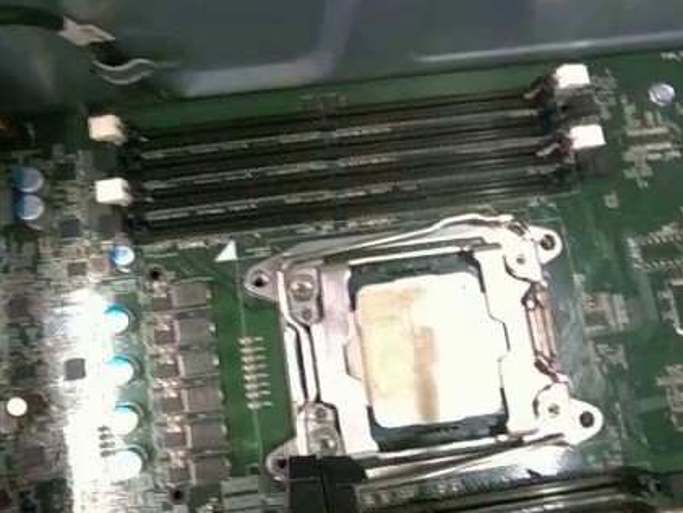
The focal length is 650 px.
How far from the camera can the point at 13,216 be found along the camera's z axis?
0.20 m

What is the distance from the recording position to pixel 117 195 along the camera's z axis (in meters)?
0.18

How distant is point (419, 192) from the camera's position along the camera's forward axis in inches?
8.32

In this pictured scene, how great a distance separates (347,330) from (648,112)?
5.12 inches

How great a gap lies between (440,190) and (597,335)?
0.07m

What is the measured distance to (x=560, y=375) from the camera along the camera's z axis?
0.20m

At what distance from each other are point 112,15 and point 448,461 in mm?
159

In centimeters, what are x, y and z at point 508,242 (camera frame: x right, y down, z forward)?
(5.3, -0.5, 21.1)

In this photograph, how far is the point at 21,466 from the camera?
0.18 m

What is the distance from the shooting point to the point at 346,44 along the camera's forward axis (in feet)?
0.65

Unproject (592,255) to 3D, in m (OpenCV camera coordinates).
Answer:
(0.081, 0.000, 0.217)

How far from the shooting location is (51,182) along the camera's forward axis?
7.80 inches

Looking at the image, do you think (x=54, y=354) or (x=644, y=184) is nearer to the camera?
(x=54, y=354)

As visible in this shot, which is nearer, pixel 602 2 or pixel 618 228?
pixel 602 2

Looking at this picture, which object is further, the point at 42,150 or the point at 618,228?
the point at 618,228

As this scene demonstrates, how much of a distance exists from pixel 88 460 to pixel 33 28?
0.401ft

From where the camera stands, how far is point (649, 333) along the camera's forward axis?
0.21 meters

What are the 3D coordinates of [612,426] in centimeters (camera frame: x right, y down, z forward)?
(8.3, 5.2, 20.8)

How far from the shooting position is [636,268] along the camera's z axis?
219 millimetres

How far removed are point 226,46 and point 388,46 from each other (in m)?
0.05

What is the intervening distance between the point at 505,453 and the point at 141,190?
0.14m
